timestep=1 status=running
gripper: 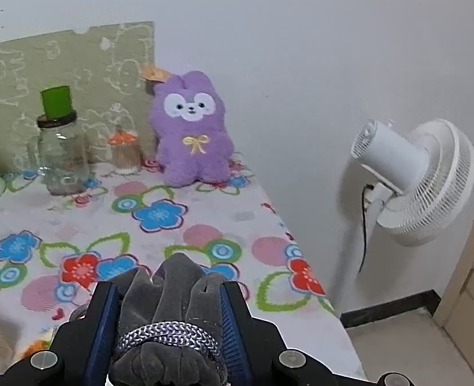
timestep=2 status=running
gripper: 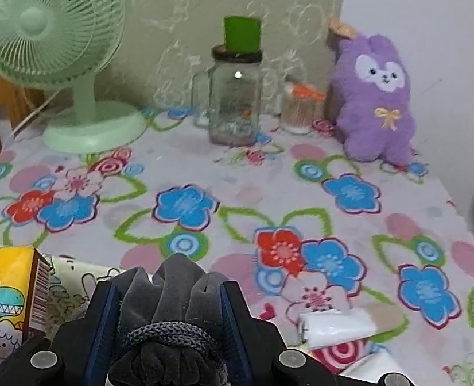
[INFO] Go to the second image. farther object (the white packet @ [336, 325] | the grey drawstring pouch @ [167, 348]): white packet
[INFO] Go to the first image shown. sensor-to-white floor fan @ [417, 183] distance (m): 0.672
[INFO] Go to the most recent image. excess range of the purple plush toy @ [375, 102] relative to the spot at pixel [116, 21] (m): 0.129
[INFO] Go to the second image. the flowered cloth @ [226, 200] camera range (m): 0.414
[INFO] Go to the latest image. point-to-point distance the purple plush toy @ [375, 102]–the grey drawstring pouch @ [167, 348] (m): 0.501
